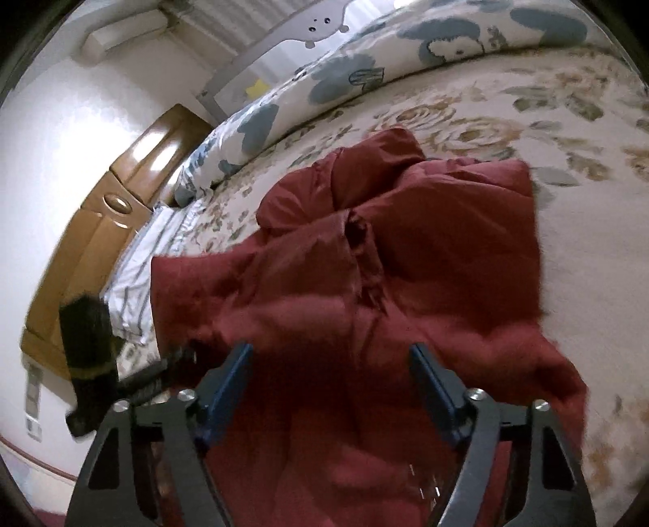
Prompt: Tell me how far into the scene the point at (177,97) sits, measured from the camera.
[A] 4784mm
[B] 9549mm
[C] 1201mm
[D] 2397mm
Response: C

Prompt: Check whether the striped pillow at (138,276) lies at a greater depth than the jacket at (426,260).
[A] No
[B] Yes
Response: B

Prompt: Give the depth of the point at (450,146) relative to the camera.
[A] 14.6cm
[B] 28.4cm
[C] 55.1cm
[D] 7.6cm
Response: B

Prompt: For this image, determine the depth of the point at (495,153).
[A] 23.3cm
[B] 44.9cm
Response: A

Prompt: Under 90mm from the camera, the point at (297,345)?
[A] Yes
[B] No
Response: B

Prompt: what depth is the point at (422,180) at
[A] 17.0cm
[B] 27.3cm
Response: A

